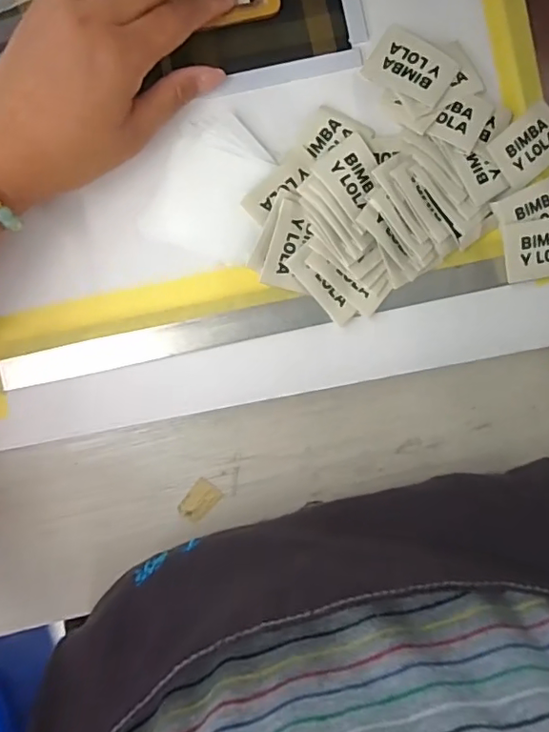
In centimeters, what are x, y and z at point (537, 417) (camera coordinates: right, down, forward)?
(16.6, 2.8, 33.4)

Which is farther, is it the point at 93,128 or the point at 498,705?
the point at 93,128

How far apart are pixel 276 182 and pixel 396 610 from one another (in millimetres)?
213

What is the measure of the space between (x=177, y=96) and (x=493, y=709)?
0.299m

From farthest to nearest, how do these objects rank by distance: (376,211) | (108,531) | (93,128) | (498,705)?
1. (108,531)
2. (376,211)
3. (93,128)
4. (498,705)

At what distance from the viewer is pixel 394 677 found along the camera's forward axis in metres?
0.225

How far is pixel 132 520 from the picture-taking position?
350mm

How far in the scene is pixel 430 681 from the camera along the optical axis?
21.9 centimetres

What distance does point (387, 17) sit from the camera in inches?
10.64

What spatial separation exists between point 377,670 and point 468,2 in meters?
0.335

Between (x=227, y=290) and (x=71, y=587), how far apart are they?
0.673ft

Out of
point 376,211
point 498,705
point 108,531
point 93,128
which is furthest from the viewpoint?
point 108,531

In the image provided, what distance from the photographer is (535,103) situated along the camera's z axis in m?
0.275

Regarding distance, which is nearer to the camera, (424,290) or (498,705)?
(498,705)

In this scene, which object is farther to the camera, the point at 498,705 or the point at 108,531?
the point at 108,531

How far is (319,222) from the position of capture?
0.285m

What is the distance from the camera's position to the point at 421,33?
0.272 meters

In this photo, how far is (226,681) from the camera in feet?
0.753

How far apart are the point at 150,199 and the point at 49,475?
0.173 m

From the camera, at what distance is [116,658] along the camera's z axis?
0.255 meters

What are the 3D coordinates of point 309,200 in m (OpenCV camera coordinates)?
(0.020, -0.094, 0.281)

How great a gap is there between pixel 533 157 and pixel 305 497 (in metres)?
0.244

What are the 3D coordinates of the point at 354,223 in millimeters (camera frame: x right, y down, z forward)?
(45, -81, 280)
